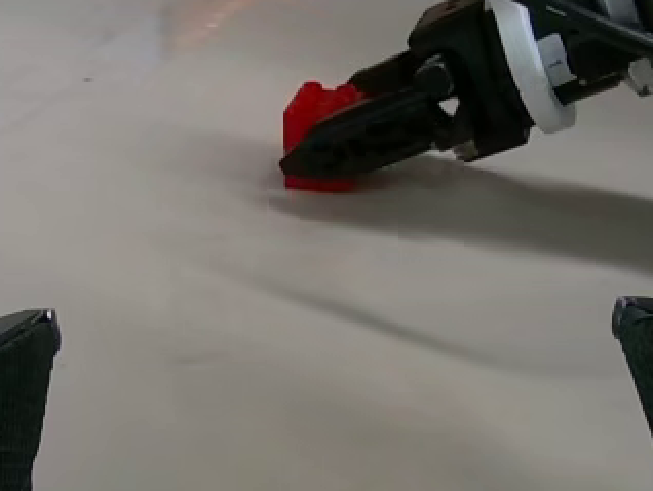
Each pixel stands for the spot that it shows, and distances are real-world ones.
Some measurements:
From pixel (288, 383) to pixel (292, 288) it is 0.052 m.
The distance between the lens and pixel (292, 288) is 0.303 m.
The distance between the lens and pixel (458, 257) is 0.322 m.
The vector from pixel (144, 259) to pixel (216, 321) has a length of 0.051 m.
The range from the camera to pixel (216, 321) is 0.286 m.
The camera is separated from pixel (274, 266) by 0.316 m.
